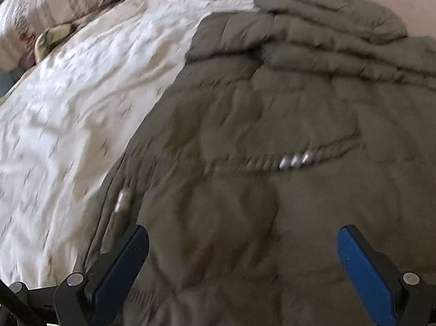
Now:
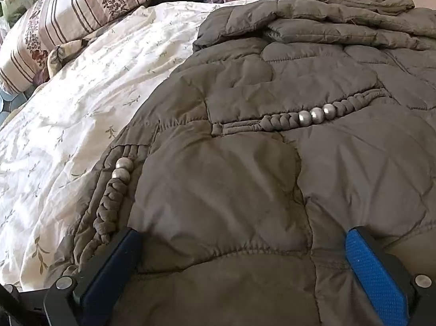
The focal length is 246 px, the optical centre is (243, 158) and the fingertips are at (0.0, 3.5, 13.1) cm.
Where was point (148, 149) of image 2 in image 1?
[147, 183]
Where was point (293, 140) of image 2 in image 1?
[274, 183]
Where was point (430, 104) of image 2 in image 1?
[399, 157]
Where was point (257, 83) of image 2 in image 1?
[246, 122]
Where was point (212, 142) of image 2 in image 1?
[204, 185]
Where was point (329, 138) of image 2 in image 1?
[304, 185]
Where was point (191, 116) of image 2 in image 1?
[186, 153]
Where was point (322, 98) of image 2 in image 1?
[303, 144]
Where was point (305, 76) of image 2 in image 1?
[290, 118]
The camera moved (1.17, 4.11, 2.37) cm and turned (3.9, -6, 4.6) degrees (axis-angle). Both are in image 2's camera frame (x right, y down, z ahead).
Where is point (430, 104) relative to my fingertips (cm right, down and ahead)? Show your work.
Match in image 1: (399, 157)
Lens distortion: too large to triangulate
Estimated depth ≈ 14.2 cm
Right of the camera ≈ 14.1 cm
Down from the camera ≈ -4.1 cm
Offset = (right, down, depth) − fingertips = (14.1, -4.1, 14.2) − (0.0, 3.5, 13.1) = (14.1, -7.6, 1.1) cm
Would closing now pinch that exact spot? no
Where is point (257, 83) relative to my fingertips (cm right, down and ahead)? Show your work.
Match in image 1: (246, 122)
Lens distortion: small
Corrected for the turn = (246, 122) rotated by (-3.9, 6, -4.6) degrees = (270, 138)
Parallax in y = 138 − 83 = 55 px
Pixels from centre = 138 − 158 = -20 px
Depth = (focal length × move down − pixels from centre × move ahead) / parallax = (246 × 4.11 − (-20) × 2.37) / 55 = (1011.06 − (-47.4)) / 55 = 1058.46 / 55 = 19.2 cm
Right of the camera ≈ 1.2 cm
Down from the camera ≈ -6.1 cm
Offset = (right, down, depth) − fingertips = (1.2, -6.1, 19.2) − (0.0, 3.5, 13.1) = (1.2, -9.6, 6.1) cm
Would closing now pinch that exact spot? no
